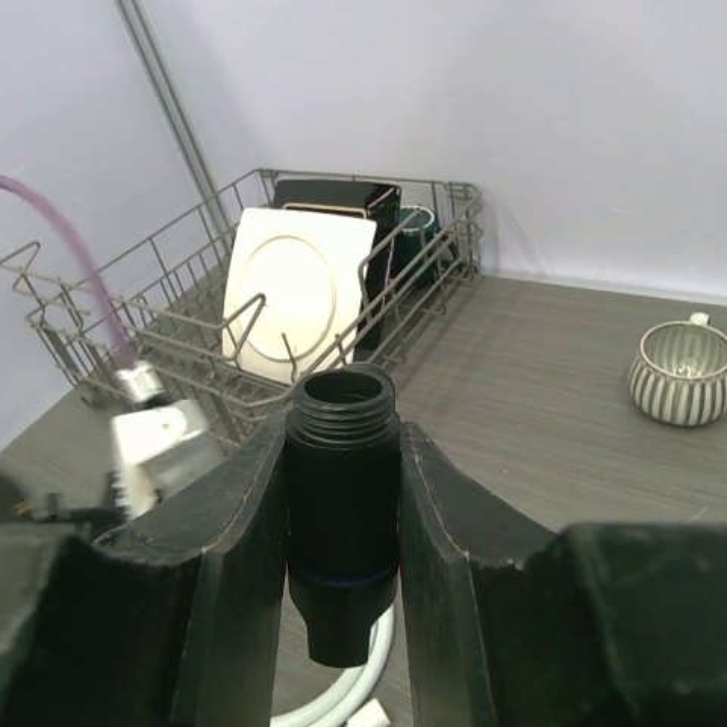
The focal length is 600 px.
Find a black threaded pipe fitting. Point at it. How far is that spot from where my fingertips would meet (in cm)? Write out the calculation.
Where the fingertips would meet: pixel (342, 434), depth ≈ 14.9 cm
Black threaded pipe fitting: pixel (343, 486), depth ≈ 11.7 cm
Ahead = object depth - fingertip depth = 11.7 - 14.9 = -3.2 cm
Right of the fingertips ≈ 0.1 cm
Down from the fingertips ≈ 0.7 cm
Straight-line distance = √(ahead² + right² + down²) = √((-3.2)² + 0.1² + 0.7²) = 3.3 cm
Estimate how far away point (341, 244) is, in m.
0.696
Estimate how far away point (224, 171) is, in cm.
111.0
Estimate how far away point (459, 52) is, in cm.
73.1
